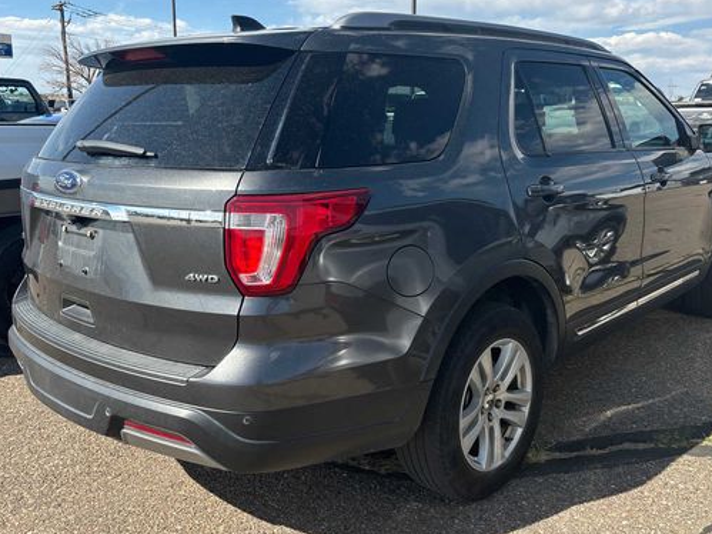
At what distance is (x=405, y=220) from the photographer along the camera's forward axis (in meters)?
2.48

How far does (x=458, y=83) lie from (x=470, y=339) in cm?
102

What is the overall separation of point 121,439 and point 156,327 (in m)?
0.42

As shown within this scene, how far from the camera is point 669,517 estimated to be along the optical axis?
9.48ft

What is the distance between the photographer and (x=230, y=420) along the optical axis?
7.62 feet

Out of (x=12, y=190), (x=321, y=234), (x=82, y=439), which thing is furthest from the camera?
(x=12, y=190)

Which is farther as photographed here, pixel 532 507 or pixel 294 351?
pixel 532 507

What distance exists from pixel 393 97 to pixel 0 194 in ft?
9.99

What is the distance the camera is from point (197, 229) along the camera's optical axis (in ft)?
7.57

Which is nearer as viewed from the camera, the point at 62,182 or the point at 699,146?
the point at 62,182

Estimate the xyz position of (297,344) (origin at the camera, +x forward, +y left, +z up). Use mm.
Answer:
(2320, 182, -243)

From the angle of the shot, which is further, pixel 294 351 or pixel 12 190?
pixel 12 190

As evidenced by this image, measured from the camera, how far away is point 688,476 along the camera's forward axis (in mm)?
3173

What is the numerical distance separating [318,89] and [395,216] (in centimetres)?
49

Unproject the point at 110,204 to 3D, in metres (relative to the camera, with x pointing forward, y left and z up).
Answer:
(2.53, 0.84, 0.21)

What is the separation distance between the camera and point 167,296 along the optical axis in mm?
2417

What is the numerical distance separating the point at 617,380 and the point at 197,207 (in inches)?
114

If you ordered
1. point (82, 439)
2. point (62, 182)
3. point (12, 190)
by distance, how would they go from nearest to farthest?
point (62, 182)
point (82, 439)
point (12, 190)

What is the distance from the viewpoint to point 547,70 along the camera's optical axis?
3.46m

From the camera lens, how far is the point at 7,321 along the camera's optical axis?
4.72 metres

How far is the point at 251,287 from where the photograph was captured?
2280 millimetres

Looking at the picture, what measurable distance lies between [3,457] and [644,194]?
3.43 meters

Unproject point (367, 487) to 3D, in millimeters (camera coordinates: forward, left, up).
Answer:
(3164, -50, -937)
